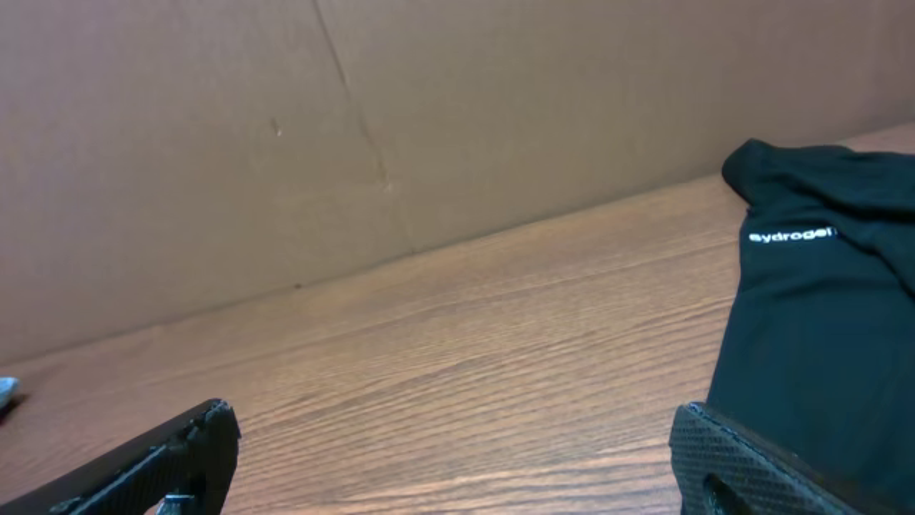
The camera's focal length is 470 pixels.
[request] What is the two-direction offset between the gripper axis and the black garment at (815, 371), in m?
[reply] right 0.224 metres, then down 0.112 metres
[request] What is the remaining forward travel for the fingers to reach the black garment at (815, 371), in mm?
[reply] 159 millimetres
